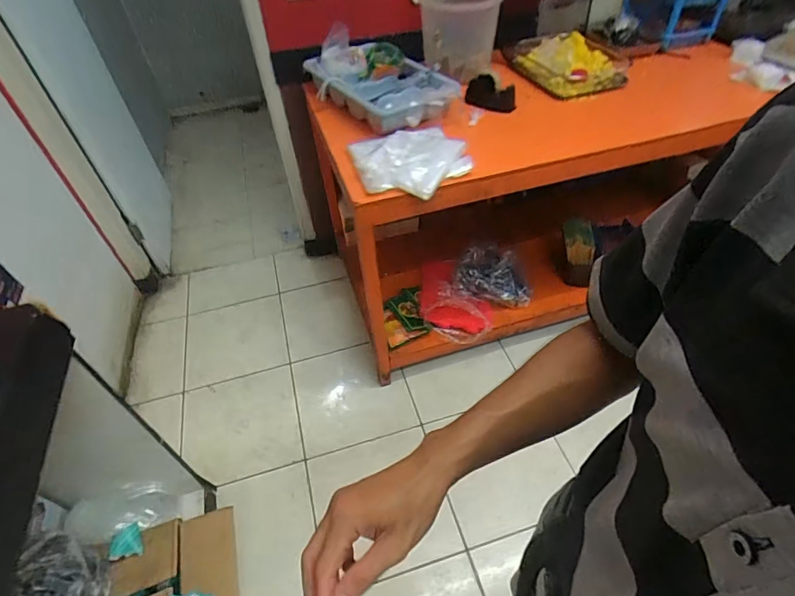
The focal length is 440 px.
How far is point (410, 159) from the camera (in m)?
1.130
